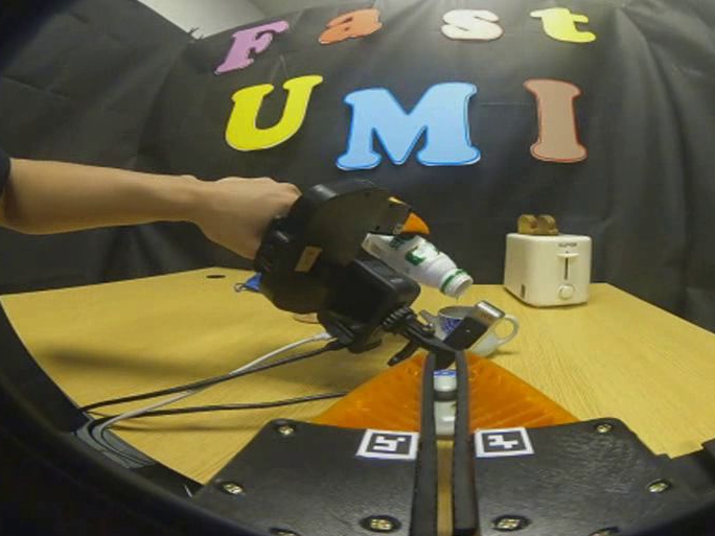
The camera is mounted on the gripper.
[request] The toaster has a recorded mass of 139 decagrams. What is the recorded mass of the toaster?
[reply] 139 decagrams.
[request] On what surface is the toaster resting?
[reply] A light wooden table.
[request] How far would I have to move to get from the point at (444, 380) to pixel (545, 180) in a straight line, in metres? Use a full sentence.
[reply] Going straight from the point at (444, 380) to pixel (545, 180) covers 0.760 metres.
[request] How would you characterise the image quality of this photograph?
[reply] The image is somewhat soft and shows wide-angle distortion, with dark edges around the lower corners.
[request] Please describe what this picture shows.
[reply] A person's arm extends towards a black hand-held gripper device that holds a white and green bottle tilted over a cup on a table, with a toaster and colourful letters in the background.
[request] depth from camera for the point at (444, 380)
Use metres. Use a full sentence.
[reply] The estimated depth of the point at (444, 380) from the camera is 0.118 metres.
